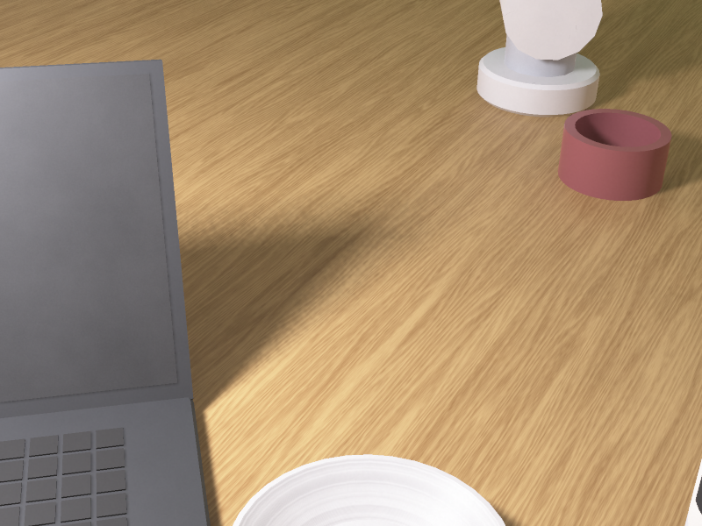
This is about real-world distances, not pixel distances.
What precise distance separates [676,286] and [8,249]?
0.491m

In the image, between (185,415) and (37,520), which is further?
(185,415)

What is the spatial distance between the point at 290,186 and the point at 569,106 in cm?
32.8

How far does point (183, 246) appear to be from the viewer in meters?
0.846

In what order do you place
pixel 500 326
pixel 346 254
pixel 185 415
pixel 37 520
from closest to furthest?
pixel 37 520 < pixel 185 415 < pixel 500 326 < pixel 346 254

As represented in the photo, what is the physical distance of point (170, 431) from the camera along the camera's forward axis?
634 mm

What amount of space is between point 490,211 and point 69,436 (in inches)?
16.93

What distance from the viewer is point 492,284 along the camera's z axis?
0.808 m

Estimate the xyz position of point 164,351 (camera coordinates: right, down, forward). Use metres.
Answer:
(-0.117, 0.055, 0.660)

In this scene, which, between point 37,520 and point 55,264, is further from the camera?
point 55,264

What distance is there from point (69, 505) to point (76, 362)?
103 mm

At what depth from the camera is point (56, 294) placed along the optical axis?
0.650 m

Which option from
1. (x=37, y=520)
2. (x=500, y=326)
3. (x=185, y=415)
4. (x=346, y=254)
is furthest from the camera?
(x=346, y=254)

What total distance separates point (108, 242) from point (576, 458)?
0.318 metres

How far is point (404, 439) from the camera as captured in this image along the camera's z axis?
2.134 ft

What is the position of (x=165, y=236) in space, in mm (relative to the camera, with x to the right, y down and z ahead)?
(-117, -17, 664)

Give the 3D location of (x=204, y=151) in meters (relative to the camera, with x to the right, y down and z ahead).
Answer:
(-0.139, -0.106, 1.000)

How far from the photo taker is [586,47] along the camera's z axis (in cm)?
127.6

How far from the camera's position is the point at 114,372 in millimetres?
654

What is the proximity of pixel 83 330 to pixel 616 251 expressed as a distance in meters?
0.436

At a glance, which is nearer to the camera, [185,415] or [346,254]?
[185,415]

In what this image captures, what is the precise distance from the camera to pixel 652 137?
96.4 centimetres

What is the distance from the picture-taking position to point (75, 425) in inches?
25.06
